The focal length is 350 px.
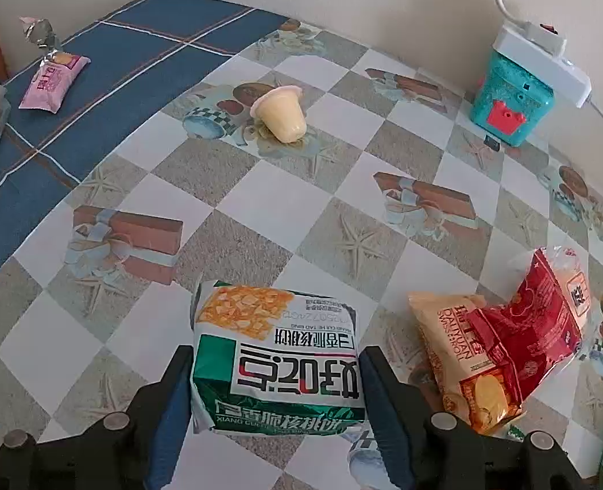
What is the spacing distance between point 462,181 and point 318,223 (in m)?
0.153

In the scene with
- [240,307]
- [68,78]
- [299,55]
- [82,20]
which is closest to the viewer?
[240,307]

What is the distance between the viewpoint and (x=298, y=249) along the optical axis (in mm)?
242

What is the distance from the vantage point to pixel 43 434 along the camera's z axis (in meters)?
0.151

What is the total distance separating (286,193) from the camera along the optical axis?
10.46 inches

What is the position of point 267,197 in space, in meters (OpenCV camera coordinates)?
(-0.025, -0.035, 0.261)

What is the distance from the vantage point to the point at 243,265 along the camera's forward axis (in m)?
0.231

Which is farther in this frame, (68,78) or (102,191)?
(68,78)

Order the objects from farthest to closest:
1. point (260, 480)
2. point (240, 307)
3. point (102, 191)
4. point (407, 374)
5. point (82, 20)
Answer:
point (82, 20) > point (102, 191) > point (407, 374) > point (260, 480) > point (240, 307)

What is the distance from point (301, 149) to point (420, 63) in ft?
0.813

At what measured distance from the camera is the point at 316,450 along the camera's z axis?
17.8 centimetres

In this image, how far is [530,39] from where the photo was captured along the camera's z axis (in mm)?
261

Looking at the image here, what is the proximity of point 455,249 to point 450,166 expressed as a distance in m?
0.094

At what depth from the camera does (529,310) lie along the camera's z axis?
0.620 ft

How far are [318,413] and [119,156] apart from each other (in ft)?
0.867

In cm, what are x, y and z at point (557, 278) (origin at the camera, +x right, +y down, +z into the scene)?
(19.2, 2.2, 21.2)

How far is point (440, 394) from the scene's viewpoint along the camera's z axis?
0.204 meters

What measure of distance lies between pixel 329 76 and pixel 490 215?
0.221m

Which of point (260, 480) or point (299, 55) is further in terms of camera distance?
point (299, 55)

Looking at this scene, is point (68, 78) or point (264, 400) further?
point (68, 78)

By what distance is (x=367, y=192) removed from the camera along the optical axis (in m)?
0.277

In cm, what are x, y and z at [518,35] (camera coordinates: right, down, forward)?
(22.6, -21.6, 26.4)

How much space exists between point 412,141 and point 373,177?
0.240ft
